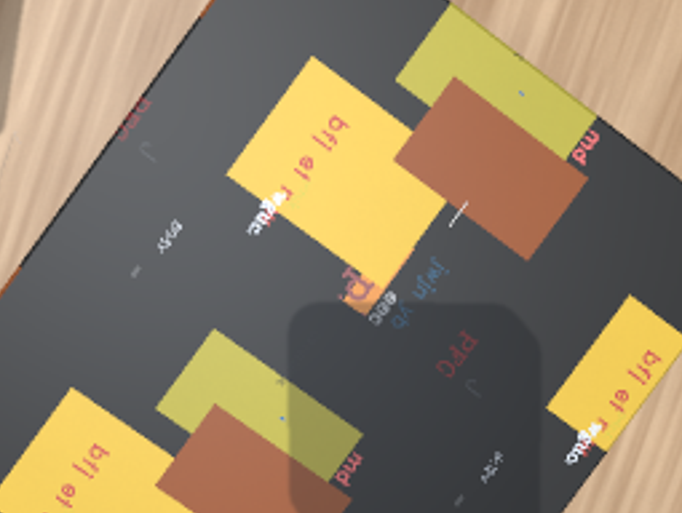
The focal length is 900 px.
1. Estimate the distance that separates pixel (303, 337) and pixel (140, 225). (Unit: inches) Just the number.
1.3
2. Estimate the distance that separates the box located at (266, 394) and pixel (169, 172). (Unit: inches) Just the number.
1.7
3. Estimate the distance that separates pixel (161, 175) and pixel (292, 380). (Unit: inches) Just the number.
1.7
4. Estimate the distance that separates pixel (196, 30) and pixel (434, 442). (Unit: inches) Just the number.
3.3
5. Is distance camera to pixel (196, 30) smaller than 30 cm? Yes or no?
yes
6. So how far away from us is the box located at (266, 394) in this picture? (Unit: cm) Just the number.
15.7
